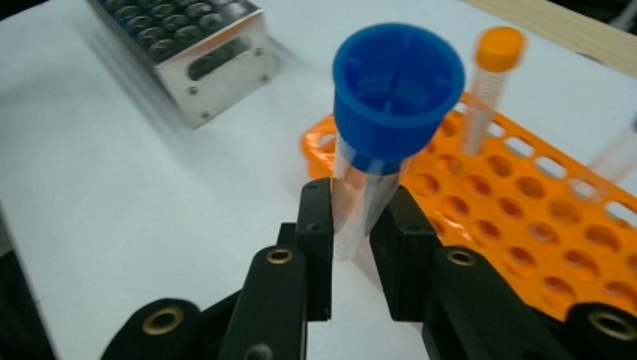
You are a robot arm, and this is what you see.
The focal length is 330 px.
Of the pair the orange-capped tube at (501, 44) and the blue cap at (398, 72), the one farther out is the orange-capped tube.
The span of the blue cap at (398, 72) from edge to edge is 18 mm.
